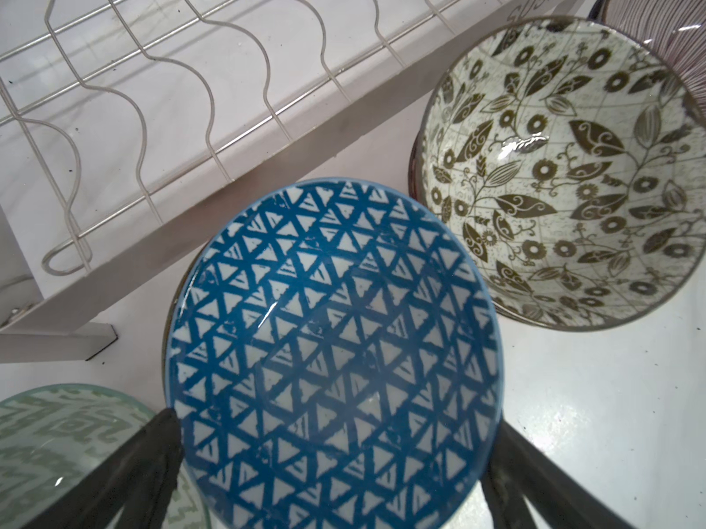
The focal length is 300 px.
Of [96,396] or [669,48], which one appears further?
[669,48]

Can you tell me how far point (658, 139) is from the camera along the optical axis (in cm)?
14.1

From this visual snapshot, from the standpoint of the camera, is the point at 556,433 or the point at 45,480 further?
the point at 556,433

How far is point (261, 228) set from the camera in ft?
0.40

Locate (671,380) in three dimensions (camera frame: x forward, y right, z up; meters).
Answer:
(0.187, 0.179, -0.061)

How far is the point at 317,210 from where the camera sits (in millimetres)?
121

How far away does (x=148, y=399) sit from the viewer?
0.16 meters

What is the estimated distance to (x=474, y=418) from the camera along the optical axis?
94 mm

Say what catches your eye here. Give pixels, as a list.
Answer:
- triangle bowl (335, 343)

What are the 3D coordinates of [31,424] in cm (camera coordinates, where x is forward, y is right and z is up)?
(11.5, -13.5, -6.3)

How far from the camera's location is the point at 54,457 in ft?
0.42

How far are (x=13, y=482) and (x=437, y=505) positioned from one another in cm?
17.7

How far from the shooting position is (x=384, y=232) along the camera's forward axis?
0.12 metres

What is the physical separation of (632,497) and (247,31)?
13.89 inches

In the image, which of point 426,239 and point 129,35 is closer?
point 426,239

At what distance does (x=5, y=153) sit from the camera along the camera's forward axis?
0.575 feet

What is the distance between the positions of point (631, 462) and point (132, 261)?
26.5 centimetres

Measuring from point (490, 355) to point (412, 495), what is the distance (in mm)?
47
